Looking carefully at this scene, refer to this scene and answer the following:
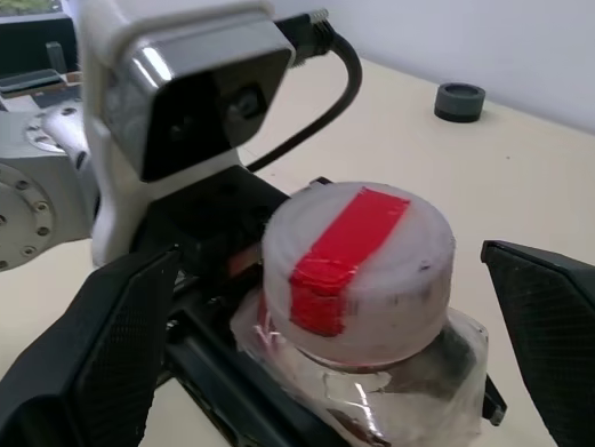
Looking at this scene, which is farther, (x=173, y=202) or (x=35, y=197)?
(x=35, y=197)

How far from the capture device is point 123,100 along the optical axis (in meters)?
0.100

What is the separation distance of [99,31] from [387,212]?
0.071 metres

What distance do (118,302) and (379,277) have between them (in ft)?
0.151

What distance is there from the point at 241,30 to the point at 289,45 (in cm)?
1.2

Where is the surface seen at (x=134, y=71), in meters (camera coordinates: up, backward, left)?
(0.032, -0.092, 0.034)

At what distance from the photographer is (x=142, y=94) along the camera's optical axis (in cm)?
9.3

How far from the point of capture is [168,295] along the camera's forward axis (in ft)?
0.293

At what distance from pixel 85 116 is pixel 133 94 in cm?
2.9

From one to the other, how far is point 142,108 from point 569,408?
3.86 inches

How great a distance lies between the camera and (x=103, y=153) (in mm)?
120

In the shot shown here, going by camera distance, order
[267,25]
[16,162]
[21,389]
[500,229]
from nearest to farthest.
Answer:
1. [21,389]
2. [267,25]
3. [16,162]
4. [500,229]

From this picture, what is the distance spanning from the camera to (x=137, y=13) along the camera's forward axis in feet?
0.299

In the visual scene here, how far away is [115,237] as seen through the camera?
148 mm

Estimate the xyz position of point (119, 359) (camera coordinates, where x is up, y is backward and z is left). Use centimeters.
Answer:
(-2.1, -6.9, 2.7)

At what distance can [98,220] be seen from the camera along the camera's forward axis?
0.149m

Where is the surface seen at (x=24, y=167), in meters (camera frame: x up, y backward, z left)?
(0.021, -0.165, 0.102)

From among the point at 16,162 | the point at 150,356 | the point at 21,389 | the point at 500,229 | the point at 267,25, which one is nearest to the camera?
the point at 21,389

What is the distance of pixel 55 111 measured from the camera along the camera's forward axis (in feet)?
0.593

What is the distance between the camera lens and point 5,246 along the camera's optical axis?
178 millimetres

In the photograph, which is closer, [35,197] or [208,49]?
[208,49]

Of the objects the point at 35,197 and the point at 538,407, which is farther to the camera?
the point at 35,197

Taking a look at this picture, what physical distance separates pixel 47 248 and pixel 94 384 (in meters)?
0.151
